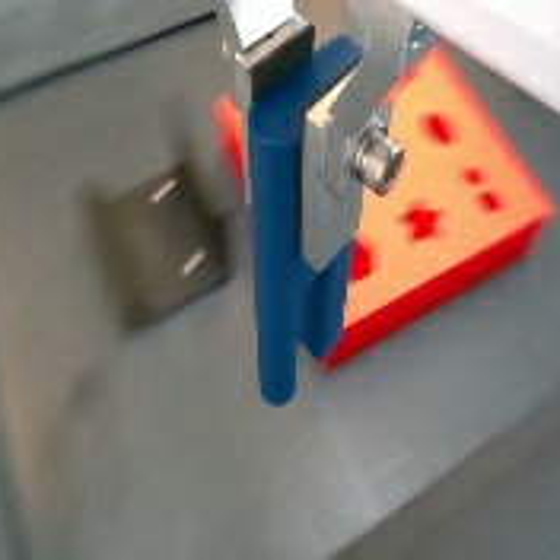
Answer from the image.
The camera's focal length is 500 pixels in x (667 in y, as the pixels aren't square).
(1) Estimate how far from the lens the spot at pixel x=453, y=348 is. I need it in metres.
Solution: 0.443 m
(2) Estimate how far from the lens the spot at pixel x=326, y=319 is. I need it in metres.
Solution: 0.193 m
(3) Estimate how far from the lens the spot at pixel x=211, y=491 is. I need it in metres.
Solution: 0.383 m
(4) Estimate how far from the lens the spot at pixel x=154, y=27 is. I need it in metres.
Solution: 0.612 m
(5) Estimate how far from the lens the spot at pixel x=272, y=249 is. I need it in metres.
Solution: 0.145 m
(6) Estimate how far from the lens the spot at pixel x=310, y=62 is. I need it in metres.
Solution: 0.136 m
